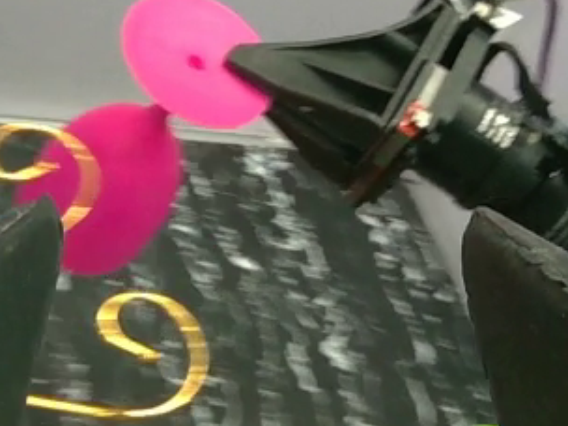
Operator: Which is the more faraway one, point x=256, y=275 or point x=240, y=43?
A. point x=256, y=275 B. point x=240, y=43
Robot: A
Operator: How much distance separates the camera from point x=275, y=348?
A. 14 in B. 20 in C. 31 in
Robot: C
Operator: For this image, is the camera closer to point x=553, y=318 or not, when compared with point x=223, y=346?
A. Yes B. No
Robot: A
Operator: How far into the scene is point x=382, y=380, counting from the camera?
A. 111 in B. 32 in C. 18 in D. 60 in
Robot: B
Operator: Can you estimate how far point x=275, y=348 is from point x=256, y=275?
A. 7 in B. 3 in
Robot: B
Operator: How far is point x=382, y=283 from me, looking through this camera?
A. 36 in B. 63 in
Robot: A
